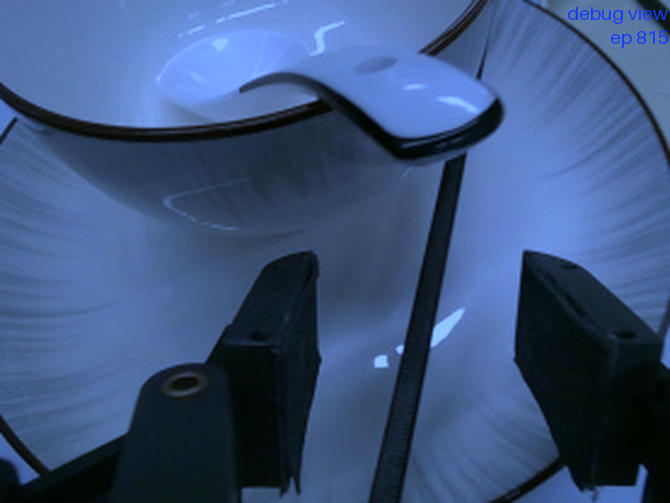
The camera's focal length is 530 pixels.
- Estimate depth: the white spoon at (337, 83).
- 77 mm.
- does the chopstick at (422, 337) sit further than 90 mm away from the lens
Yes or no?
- Yes.
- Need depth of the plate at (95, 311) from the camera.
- 148 mm.
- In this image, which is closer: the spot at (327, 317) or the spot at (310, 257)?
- The spot at (310, 257).
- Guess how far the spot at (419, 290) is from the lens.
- 139 mm.
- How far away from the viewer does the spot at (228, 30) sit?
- 162 mm.
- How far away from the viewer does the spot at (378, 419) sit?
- 122 mm.
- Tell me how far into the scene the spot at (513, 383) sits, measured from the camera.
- 123 mm.
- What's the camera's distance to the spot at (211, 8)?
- 159 mm.
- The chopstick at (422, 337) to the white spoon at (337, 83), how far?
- 75 mm.
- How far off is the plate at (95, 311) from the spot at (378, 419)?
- 83 mm.
